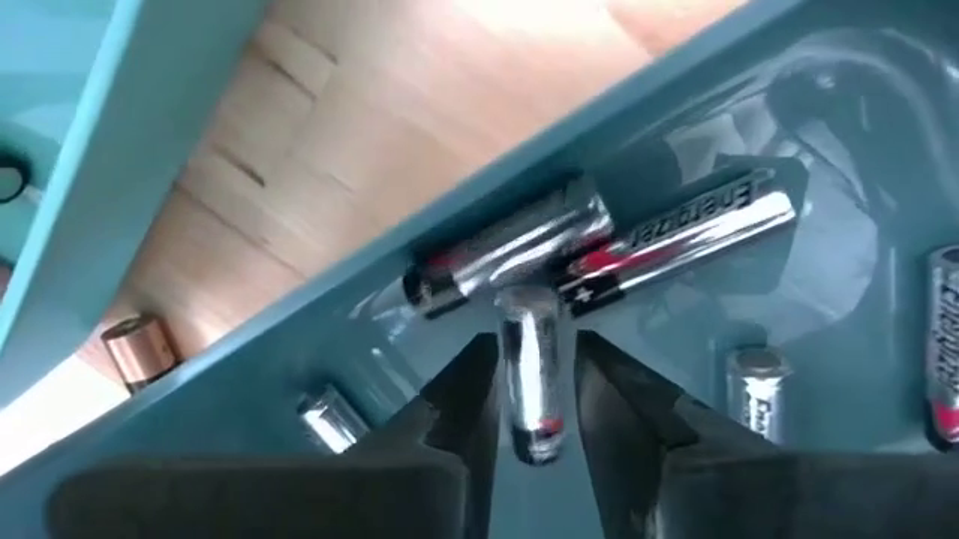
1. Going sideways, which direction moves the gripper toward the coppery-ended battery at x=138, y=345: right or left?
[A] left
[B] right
[A]
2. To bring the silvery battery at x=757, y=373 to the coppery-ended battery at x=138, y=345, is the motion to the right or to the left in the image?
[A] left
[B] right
[A]
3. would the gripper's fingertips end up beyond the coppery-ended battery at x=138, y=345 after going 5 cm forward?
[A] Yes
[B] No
[A]
